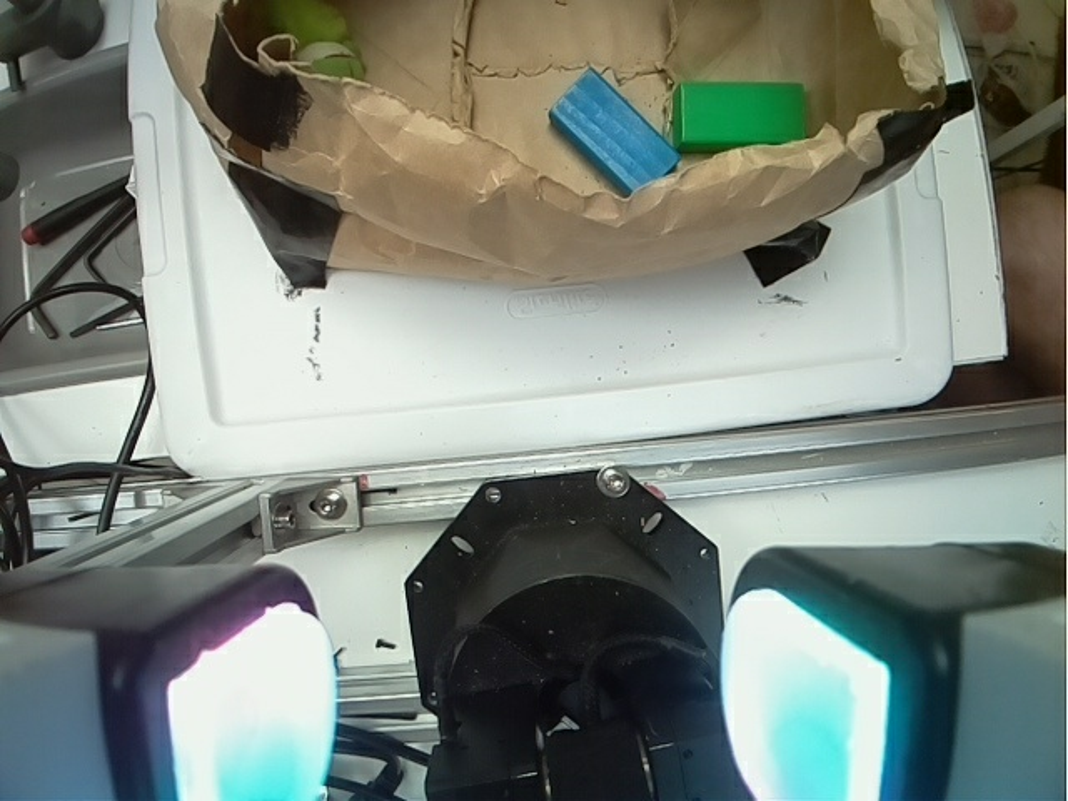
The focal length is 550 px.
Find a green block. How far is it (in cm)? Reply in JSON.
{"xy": [740, 117], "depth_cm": 26.6}
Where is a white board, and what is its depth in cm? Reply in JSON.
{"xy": [549, 367], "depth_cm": 29.0}
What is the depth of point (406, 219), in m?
0.18
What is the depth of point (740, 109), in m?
0.27
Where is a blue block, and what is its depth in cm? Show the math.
Location: (613, 130)
Edges: (589, 161), (638, 111)
Span in pixels = √((638 − 589)² + (161 − 111)²) = 70 px
True span ≈ 3.5 cm
Depth = focal length × true span / span in pixels = 550 × 3.5 / 70 = 27.5 cm
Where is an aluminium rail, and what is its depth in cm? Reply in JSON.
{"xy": [750, 458], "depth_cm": 28.1}
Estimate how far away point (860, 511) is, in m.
0.28
